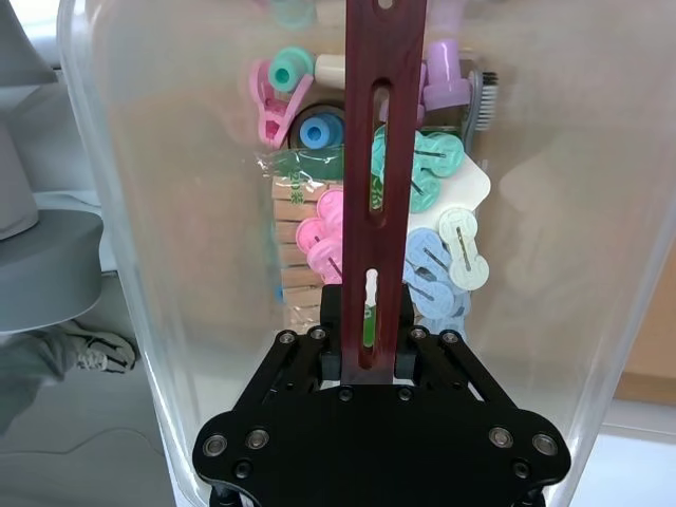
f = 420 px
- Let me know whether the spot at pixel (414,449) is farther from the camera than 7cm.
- yes
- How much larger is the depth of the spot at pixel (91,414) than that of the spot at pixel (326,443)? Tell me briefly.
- Just about 110.2cm.
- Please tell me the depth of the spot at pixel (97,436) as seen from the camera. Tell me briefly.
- I'd estimate 124.7cm.
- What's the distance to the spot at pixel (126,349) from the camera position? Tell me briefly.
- Depth: 111.9cm.
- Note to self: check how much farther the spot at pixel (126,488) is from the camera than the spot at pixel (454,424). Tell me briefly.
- 121.2cm more distance.
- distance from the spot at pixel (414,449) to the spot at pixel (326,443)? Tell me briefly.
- Estimated: 2.3cm.
